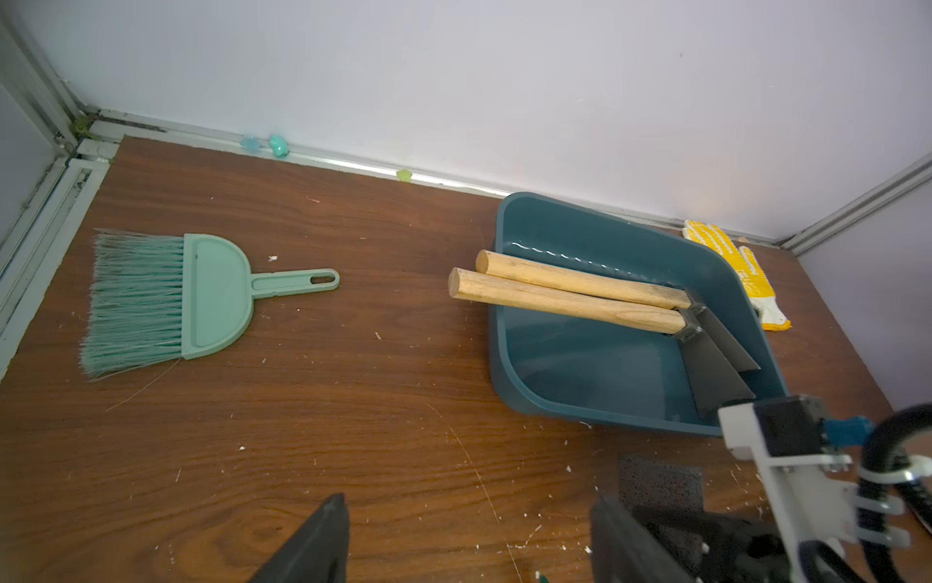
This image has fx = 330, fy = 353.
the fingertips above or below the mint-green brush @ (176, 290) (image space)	Below.
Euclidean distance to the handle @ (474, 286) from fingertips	191 millimetres.
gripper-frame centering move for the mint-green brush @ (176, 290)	Left: 257 millimetres, down: 23 millimetres.
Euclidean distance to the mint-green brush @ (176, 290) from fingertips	331 millimetres.
